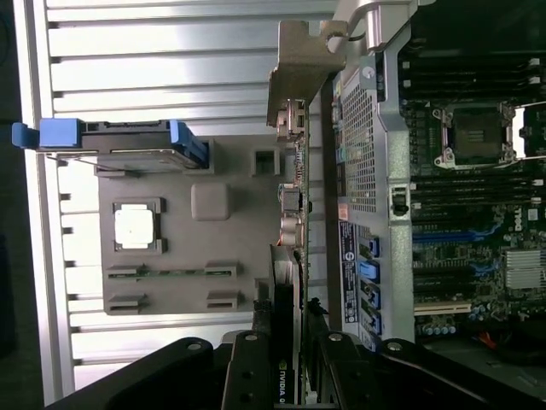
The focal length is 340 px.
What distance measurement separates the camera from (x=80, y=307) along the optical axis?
0.40 meters

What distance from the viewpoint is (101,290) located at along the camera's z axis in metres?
0.40

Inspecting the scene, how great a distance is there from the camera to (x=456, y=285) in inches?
15.49

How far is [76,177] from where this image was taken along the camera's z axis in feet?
1.31

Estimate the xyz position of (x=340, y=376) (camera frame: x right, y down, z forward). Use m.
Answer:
(0.017, 0.042, 0.084)

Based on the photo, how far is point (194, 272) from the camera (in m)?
0.38

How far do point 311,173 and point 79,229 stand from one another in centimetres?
28.7

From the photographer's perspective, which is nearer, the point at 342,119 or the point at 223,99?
the point at 342,119

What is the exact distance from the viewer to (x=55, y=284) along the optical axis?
0.40m

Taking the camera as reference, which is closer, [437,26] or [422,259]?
[437,26]

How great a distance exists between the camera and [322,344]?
0.340 feet

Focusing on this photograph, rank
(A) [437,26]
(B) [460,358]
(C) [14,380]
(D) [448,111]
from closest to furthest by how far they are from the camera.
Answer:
(A) [437,26] → (B) [460,358] → (D) [448,111] → (C) [14,380]

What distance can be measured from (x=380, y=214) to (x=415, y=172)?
16.5cm

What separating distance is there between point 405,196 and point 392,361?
16.3 cm

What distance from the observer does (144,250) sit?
1.257ft

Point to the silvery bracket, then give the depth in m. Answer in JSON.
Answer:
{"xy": [303, 73], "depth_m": 0.121}

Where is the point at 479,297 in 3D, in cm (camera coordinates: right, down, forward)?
(24.7, 10.5, 39.5)

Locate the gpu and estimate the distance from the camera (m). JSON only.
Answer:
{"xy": [286, 282], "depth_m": 0.138}

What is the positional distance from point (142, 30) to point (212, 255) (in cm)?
28.0
